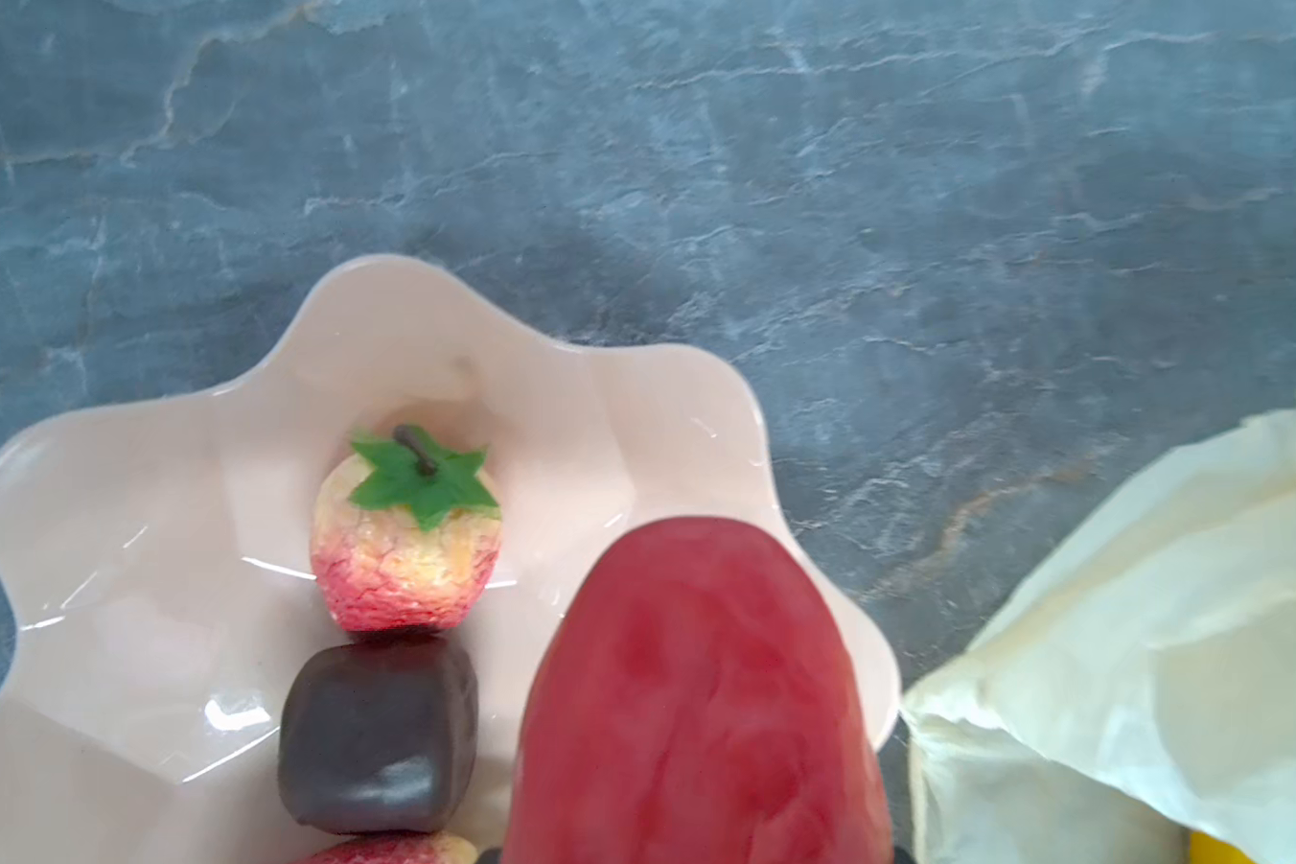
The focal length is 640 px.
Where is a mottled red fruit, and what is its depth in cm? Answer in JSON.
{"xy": [695, 860], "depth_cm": 6.9}
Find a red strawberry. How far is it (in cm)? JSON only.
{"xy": [407, 512], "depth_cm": 17.0}
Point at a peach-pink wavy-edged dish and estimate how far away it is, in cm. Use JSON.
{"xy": [57, 860], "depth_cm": 17.0}
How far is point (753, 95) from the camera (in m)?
0.259
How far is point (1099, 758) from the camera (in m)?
0.150
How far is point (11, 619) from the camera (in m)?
0.211
